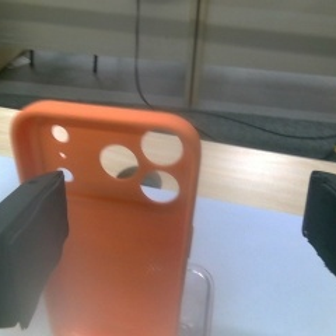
How far from the camera would you say the spot at pixel x=90, y=319 is (centimeters)? Reply in plain English. Answer: Estimated at 16.9 cm.
Please tell me the depth of the case at x=122, y=231 as seen from the camera. (Unit: centimeters) Reply in plain English. Answer: 14.3 cm.
When you look at this picture and think about how far things are from the camera, which would you say is nearer, the spot at pixel x=8, y=231 or the spot at pixel x=300, y=48? Reply in plain English. Answer: The closer one is the spot at pixel x=8, y=231.
Is the distance from the camera to the spot at pixel x=232, y=46 greater than the distance to the spot at pixel x=83, y=181? Answer: Yes
distance from the case at x=122, y=231 to the spot at pixel x=137, y=195 (centimeters)? Reply in plain English. Answer: They're about 2.2 cm apart.
Find the depth of the spot at pixel x=175, y=258. (Unit: centimeters) Reply in plain English. Answer: 14.4 cm or so.
Please report the distance between the lens and the spot at pixel x=137, y=195. (Unit: centimeters) Reply in plain English. Answer: Estimated at 13.4 cm.
